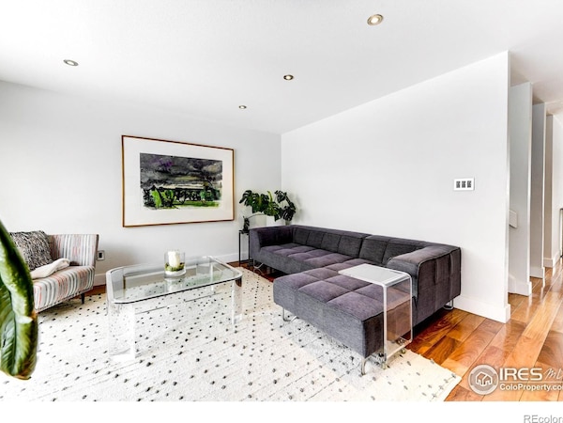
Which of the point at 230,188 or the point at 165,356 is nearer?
the point at 165,356

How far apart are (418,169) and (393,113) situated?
0.78m

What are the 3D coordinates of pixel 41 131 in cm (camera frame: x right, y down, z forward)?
(-284, -95, 304)

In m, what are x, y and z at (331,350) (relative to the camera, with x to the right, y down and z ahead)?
(0.38, 1.04, 1.92)

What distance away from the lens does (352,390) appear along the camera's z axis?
1509mm

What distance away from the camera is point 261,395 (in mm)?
1486

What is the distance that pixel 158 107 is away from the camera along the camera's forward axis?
12.0 ft

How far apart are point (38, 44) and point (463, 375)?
4041mm

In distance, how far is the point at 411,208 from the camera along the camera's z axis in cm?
297

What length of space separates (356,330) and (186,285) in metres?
1.47

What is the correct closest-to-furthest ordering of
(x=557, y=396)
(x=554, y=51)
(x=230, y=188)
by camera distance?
(x=557, y=396) < (x=554, y=51) < (x=230, y=188)

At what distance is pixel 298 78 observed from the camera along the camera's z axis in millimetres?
2731

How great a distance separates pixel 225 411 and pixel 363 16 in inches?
90.4

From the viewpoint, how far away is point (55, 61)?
241 centimetres

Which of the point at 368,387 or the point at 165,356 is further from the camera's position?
the point at 165,356

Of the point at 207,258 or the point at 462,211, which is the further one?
the point at 207,258

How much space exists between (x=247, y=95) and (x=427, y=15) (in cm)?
202

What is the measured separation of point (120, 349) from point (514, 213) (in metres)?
4.11

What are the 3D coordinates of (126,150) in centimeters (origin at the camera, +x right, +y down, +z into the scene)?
(-214, -84, 352)

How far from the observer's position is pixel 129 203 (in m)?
3.58

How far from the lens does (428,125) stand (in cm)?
279

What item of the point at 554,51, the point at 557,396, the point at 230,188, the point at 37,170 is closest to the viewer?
the point at 557,396

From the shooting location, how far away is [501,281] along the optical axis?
2.31 metres
